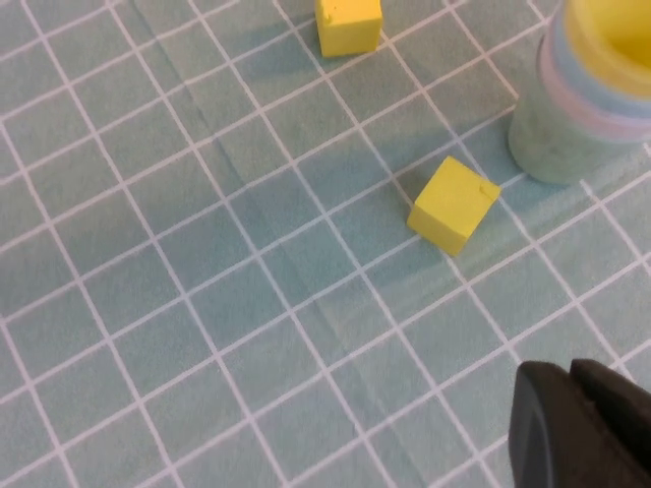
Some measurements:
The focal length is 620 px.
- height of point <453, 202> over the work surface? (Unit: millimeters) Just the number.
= 36
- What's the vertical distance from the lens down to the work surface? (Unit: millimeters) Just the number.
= 350
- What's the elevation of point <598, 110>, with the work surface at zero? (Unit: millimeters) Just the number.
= 103
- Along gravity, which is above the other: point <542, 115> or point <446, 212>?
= point <542, 115>
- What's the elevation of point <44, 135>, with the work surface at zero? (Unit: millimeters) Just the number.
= 0
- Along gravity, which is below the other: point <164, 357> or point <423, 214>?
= point <164, 357>
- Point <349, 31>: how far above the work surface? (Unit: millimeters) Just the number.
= 27
